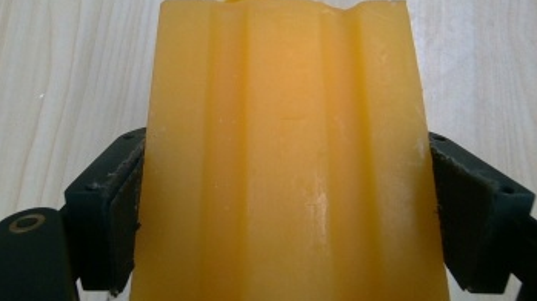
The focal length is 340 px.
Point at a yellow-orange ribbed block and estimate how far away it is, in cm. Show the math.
Location: (285, 132)
Endpoints: (145, 152), (430, 152)
Span in pixels = 430 - 145 = 285 px
Actual span: about 6.6 cm
Depth = focal length * actual span / span in pixels = 340 * 6.6 / 285 = 7.9 cm
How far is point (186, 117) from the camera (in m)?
0.079
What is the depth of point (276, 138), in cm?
7.7
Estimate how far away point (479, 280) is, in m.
0.069
